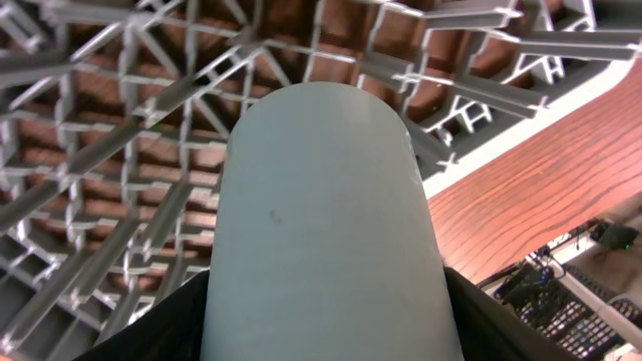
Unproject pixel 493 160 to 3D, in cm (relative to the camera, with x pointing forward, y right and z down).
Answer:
(28.2, 15.3, -1.6)

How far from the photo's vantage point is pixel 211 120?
0.23m

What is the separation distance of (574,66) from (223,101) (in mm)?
259

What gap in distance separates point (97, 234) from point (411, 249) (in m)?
0.27

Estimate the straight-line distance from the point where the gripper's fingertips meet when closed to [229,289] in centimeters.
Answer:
2.9

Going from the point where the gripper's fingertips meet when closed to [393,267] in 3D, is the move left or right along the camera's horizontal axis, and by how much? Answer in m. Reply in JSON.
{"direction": "right", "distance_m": 0.018}

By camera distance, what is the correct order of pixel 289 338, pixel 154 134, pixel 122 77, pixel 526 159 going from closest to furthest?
pixel 289 338
pixel 122 77
pixel 154 134
pixel 526 159

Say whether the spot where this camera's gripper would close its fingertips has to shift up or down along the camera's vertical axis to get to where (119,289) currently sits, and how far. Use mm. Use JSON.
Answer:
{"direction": "down", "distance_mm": 62}

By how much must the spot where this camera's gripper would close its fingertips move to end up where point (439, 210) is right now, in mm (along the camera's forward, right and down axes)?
(203, 112, -6)

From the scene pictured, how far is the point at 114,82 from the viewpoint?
0.22 metres

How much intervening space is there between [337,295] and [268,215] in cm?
2.6

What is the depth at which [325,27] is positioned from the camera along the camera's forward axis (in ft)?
0.71

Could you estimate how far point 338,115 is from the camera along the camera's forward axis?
0.10 m

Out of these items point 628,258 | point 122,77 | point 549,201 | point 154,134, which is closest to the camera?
point 122,77

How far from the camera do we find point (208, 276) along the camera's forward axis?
0.10 m

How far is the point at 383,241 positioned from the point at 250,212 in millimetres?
34

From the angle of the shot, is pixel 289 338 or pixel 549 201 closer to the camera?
pixel 289 338

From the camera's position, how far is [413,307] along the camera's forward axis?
0.242ft

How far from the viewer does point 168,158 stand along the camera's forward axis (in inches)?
9.76

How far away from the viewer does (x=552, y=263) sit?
4.462ft

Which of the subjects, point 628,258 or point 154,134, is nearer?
point 154,134

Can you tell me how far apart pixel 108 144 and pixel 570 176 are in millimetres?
376

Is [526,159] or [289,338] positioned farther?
[526,159]

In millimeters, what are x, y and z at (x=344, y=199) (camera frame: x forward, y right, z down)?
(82, 7, 5)

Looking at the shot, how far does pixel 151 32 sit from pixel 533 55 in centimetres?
25.0

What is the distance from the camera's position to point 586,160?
29.7 cm

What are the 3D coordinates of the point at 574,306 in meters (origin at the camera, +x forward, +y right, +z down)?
(1.341, 1.067, 0.530)
